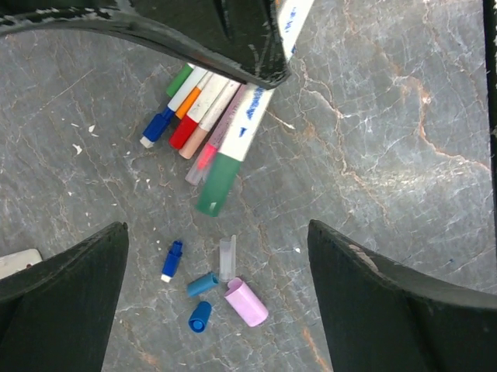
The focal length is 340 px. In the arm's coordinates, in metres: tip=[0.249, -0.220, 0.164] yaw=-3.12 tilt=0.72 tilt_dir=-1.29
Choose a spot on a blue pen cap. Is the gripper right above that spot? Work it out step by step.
Blue pen cap: pixel (198, 319)
Where the gripper would land: (256, 175)
Offset right in the picture ≈ -0.047 m
Offset up in the picture ≈ -0.128 m
Picture right, in the arm's axes = (cos(yaw), sin(yaw)) = (cos(-3.12), sin(-3.12)) = (-1.000, -0.022)
Picture up, in the arm's axes = (-sin(yaw), cos(yaw)) = (0.022, -1.000)
Move = offset right × picture right + offset up × picture up = -0.047 × (-1.000, -0.022) + (-0.128) × (0.022, -1.000) = (0.044, 0.129) m
Target = tip + move = (0.249, -0.220) + (0.044, 0.129) = (0.293, -0.091) m
Length of the move = √(0.044² + 0.129²) = 0.136 m
Lined up (within 0.02 m)? 0.136 ≥ 0.02, so no
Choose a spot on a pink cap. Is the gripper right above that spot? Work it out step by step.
Pink cap: pixel (241, 298)
Where the gripper would land: (256, 175)
Offset right in the picture ≈ -0.009 m
Offset up in the picture ≈ -0.111 m
Picture right, in the arm's axes = (cos(yaw), sin(yaw)) = (cos(-3.12), sin(-3.12)) = (-1.000, -0.022)
Picture up, in the arm's axes = (-sin(yaw), cos(yaw)) = (0.022, -1.000)
Move = offset right × picture right + offset up × picture up = -0.009 × (-1.000, -0.022) + (-0.111) × (0.022, -1.000) = (0.007, 0.111) m
Target = tip + move = (0.249, -0.220) + (0.007, 0.111) = (0.256, -0.109) m
Length of the move = √(0.007² + 0.111²) = 0.111 m
Lined up (within 0.02 m)? 0.111 ≥ 0.02, so no
